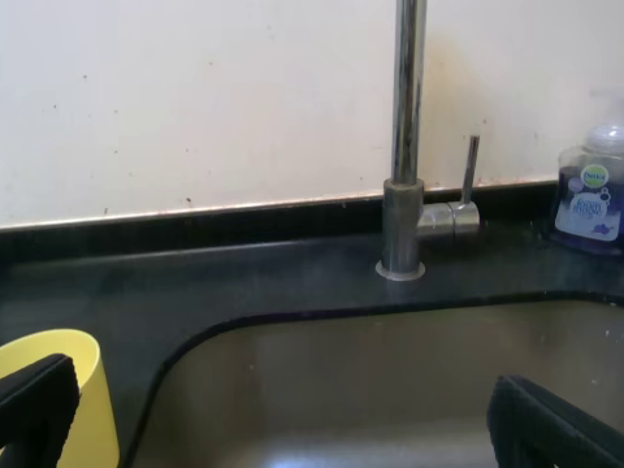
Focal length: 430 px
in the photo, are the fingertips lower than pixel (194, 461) No
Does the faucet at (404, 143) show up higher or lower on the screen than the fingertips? Higher
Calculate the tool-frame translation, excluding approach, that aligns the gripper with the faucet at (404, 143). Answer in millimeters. Right 101 mm, down 27 mm
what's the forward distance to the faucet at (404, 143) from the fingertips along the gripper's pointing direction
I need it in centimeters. Around 30 cm
